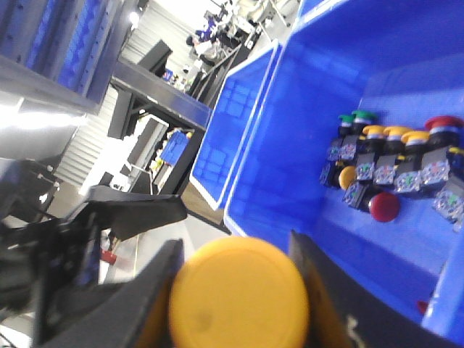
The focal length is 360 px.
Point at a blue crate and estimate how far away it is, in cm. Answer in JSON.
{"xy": [245, 87], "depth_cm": 101.1}
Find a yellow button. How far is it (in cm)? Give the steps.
Pixel: (239, 296)
Edge pixels: (171, 292), (306, 292)
Span in the image = 306 - 171 = 135 px
Real span ≈ 3.5 cm
Distance = focal length · real span / span in the image = 360 · 3.5 / 135 = 9.3 cm
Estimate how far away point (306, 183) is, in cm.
59.8
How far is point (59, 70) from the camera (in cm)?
60.5
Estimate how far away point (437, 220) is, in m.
0.393
